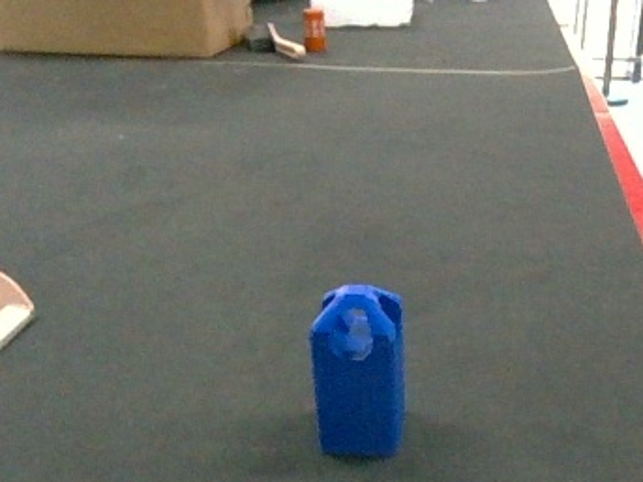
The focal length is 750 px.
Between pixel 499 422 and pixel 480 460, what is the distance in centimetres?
3.8

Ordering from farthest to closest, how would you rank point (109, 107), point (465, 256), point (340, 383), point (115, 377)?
point (109, 107) > point (465, 256) > point (115, 377) > point (340, 383)

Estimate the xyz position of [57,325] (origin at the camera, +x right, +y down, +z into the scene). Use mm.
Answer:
(-194, 64, 594)

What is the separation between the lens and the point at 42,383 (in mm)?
520

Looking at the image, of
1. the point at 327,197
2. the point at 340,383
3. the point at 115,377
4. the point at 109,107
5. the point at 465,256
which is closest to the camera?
the point at 340,383

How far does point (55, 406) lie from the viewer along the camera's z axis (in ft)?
1.616

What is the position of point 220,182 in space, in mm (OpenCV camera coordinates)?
(-110, -65, 890)

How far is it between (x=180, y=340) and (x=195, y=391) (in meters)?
0.075

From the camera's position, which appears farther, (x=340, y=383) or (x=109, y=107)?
(x=109, y=107)

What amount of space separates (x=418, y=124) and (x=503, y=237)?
0.350 metres

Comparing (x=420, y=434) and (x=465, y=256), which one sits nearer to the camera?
(x=420, y=434)

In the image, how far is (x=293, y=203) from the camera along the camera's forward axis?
0.822 m

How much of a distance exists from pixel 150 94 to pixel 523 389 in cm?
88.8

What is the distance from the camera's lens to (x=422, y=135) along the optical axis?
98.9 cm

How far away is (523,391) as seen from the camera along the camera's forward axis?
467 mm

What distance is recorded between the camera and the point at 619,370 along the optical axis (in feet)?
1.571

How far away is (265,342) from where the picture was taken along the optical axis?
550 millimetres

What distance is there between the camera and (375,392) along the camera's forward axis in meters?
0.381

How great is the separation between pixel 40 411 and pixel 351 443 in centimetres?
20.8

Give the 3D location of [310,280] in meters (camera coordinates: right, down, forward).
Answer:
(-0.007, 0.034, 0.652)

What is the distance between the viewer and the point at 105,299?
632mm

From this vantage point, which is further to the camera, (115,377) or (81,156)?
(81,156)

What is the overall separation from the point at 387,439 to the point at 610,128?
0.731 metres
